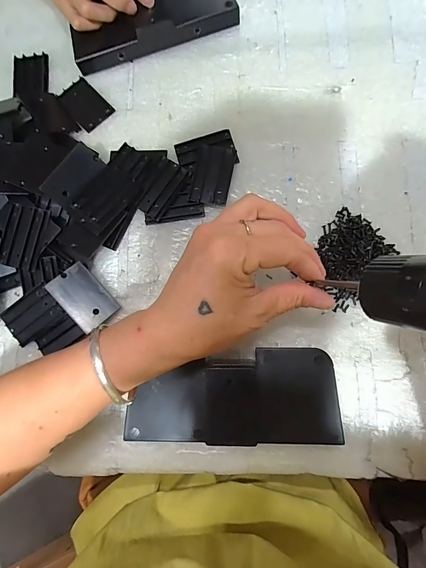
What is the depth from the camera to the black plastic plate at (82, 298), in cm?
28.2
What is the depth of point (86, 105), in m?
0.325
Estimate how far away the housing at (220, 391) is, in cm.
25.6
